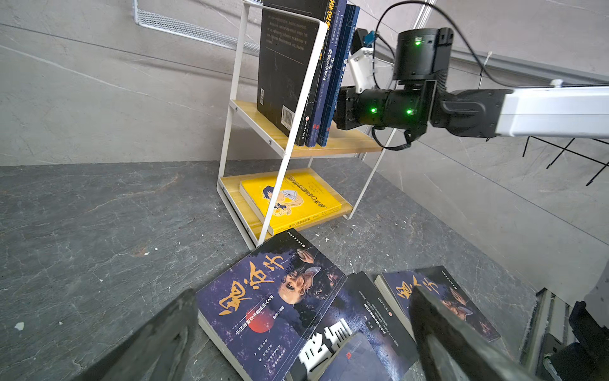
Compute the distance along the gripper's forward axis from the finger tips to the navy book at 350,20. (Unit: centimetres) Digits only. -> 27.0
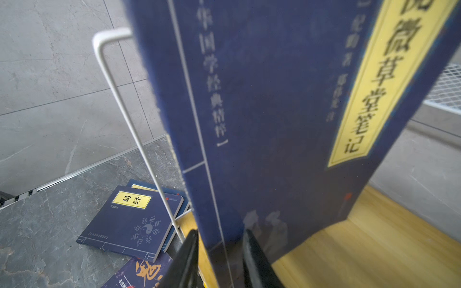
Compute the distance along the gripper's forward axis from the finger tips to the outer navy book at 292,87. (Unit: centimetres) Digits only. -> 0.6
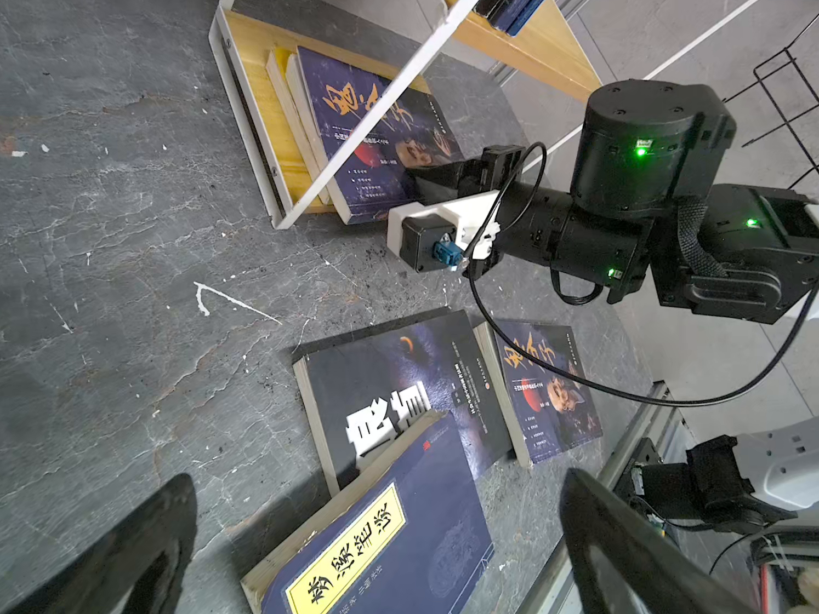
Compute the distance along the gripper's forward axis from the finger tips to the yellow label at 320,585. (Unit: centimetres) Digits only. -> 5.7
